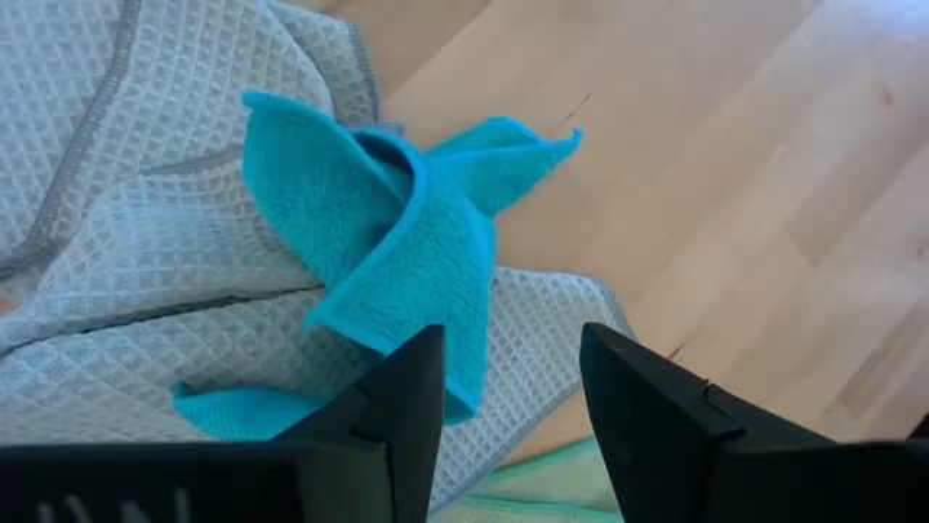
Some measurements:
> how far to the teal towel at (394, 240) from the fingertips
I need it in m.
0.063 m.
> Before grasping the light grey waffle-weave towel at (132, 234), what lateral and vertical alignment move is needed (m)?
0.145 m left, 0.003 m up.
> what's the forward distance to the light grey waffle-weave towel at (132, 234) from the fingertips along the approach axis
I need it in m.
0.083 m.
